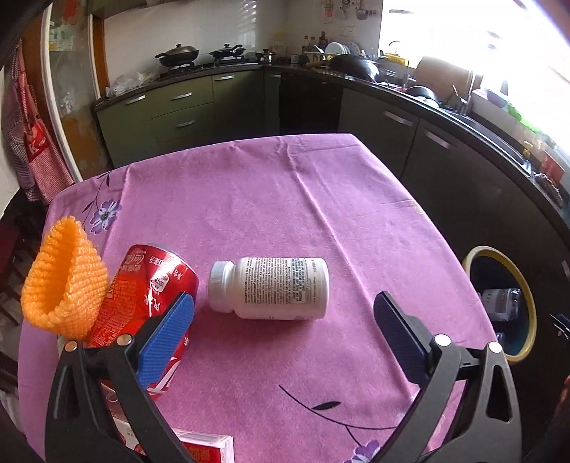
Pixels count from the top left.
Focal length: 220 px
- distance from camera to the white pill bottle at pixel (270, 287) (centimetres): 13.6
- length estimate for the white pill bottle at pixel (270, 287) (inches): 3.2
